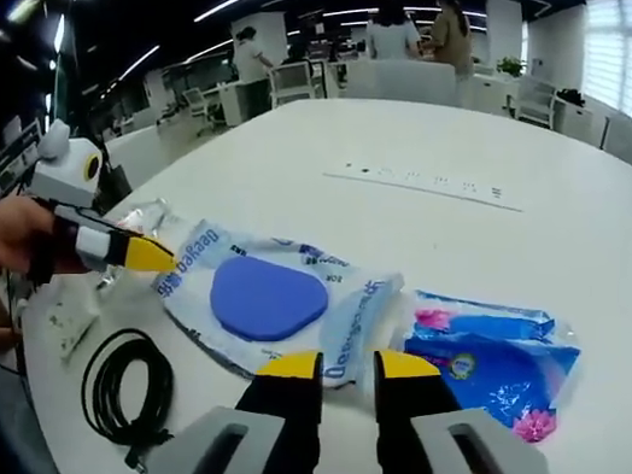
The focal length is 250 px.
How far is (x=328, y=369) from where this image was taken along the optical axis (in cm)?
14.3

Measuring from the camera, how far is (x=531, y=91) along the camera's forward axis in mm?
1691

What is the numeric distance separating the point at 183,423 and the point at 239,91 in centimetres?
407.6

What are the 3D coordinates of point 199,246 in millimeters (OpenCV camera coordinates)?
(-124, 10, 250)

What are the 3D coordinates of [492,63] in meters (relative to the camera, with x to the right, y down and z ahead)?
(3.224, -3.347, 3.074)

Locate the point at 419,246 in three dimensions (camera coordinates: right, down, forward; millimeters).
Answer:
(101, 9, 235)

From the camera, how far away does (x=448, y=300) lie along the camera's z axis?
0.181 meters

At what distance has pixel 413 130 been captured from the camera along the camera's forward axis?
49.8 cm

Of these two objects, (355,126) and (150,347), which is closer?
(150,347)

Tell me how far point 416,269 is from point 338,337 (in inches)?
3.86

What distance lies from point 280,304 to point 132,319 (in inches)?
7.06

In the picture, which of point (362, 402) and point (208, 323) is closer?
point (362, 402)

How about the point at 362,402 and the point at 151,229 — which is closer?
the point at 362,402

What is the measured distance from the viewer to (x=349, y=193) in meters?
0.326

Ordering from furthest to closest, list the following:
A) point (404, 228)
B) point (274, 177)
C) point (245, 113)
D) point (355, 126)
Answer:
point (245, 113) > point (355, 126) > point (274, 177) > point (404, 228)

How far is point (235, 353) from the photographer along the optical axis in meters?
0.165

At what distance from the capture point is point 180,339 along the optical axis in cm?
19.2

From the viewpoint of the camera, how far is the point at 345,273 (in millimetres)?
215

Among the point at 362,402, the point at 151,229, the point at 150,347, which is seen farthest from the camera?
the point at 151,229

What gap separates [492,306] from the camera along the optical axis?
0.543 ft

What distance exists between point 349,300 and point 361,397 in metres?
0.077

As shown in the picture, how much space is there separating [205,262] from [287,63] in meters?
2.910

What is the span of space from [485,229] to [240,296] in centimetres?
26.0
